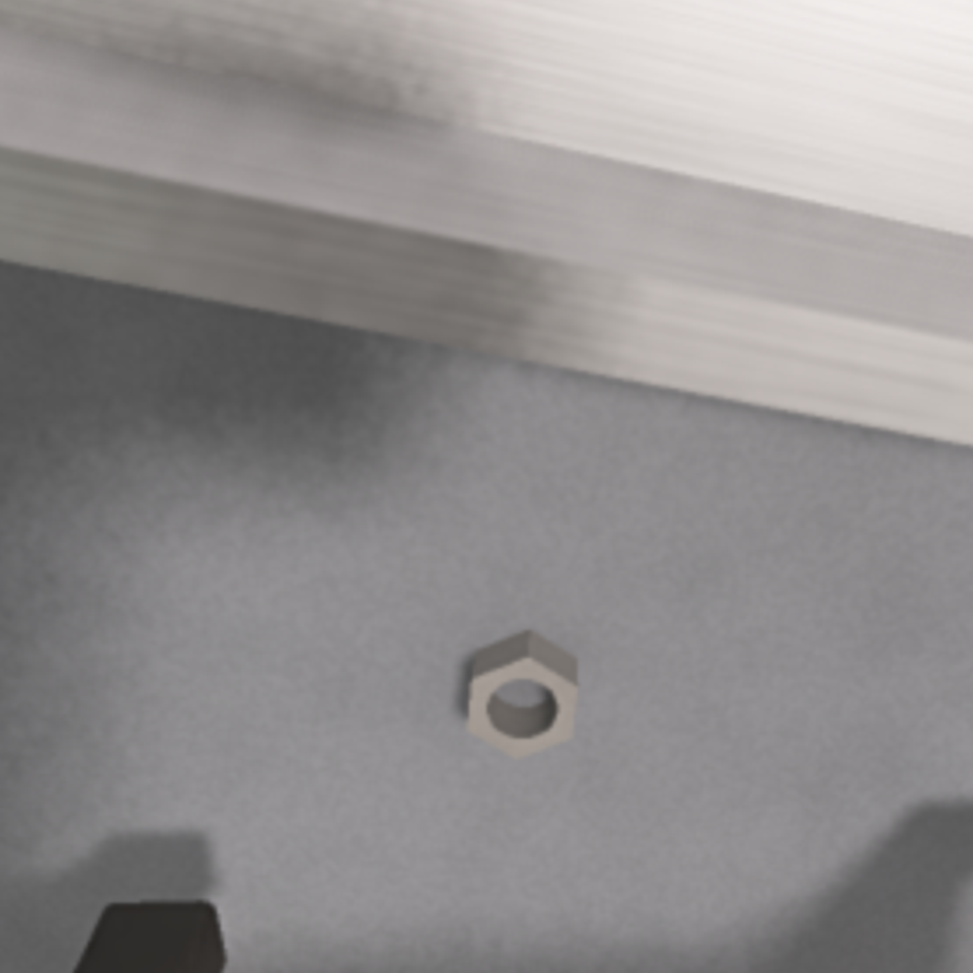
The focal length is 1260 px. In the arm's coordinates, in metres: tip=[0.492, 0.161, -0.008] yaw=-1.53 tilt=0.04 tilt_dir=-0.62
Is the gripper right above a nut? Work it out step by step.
Nut: at (512, 719)
Where the gripper would land: (615, 801)
Offset right in the picture ≈ -0.010 m
Offset up in the picture ≈ 0.011 m
Picture right, in the arm's axes = (cos(yaw), sin(yaw)) = (cos(-1.53), sin(-1.53)) = (0.041, -0.999)
Picture up, in the arm's axes = (-sin(yaw), cos(yaw)) = (0.999, 0.041)
Move = offset right · picture right + offset up · picture up = -0.010 · (0.041, -0.999) + 0.011 · (0.999, 0.041) = (0.011, 0.010) m
New position = tip + move = (0.492, 0.161) + (0.011, 0.010) = (0.503, 0.171) m
Distance to move = √(0.011² + 0.010²) = 0.015 m
Lined up (within 0.02 m)? 0.015 < 0.02, so yes
